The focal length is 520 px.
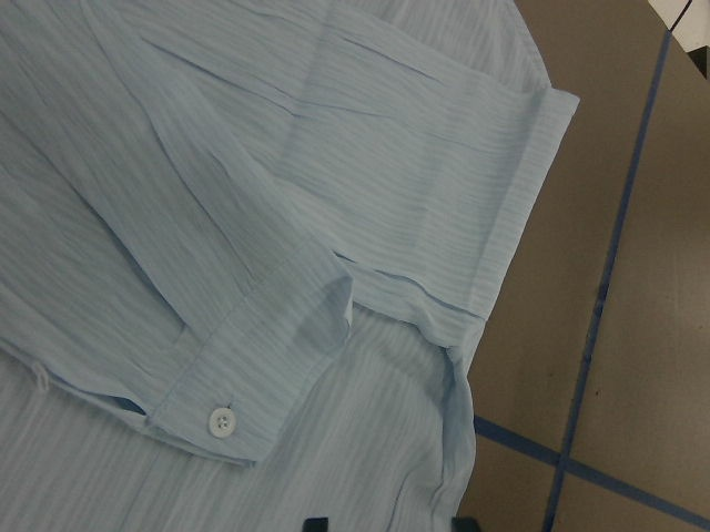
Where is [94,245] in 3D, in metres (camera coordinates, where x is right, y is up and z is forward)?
(-0.102, 0.009, 0.202)

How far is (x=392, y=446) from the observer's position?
0.27 meters

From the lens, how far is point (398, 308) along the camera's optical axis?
0.27 m

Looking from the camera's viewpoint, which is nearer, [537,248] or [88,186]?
[88,186]

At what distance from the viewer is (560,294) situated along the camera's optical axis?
1.190 ft

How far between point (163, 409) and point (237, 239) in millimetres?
78

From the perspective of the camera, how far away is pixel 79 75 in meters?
0.20

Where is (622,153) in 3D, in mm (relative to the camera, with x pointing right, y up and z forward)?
(216, 94, 417)

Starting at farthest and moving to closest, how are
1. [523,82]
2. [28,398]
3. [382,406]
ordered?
[523,82], [382,406], [28,398]

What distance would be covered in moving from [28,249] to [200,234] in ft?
0.21

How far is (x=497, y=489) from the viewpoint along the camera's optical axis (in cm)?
31.8

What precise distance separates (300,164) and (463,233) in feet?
0.36

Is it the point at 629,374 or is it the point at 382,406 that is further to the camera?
the point at 629,374

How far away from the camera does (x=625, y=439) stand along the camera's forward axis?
395mm

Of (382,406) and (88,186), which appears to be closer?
(88,186)

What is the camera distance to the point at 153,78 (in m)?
0.22

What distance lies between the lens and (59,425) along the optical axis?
0.631 ft

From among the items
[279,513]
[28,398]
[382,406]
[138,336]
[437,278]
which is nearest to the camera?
[28,398]

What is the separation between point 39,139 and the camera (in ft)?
0.63

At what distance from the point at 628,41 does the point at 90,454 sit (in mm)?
483

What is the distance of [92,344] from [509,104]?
284 mm

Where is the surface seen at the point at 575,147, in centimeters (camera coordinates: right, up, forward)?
(16.2, 9.0, 38.2)

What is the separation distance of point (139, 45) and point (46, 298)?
11.0 cm
